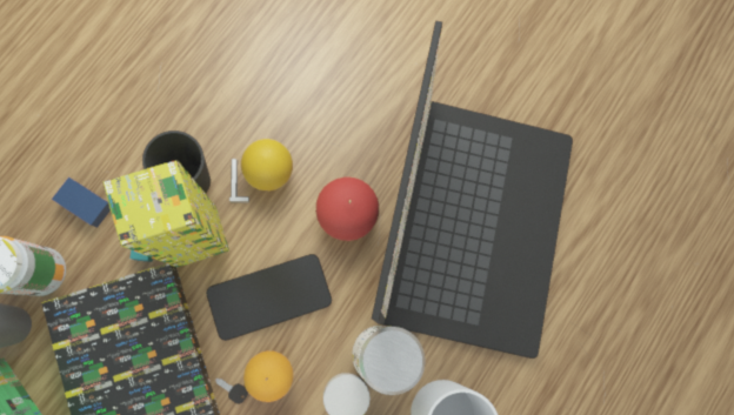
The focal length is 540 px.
Straight-line distance, the block @ (82, 202) to the laptop @ (473, 226): 51 cm.
Straight-line distance, point (108, 399) to the phone @ (268, 296): 22 cm.
Straight-line distance, point (166, 260) to point (713, 46): 84 cm.
Straight-line distance, point (476, 55) to point (712, 341): 51 cm.
Straight-line distance, point (15, 187) to point (525, 356): 70 cm.
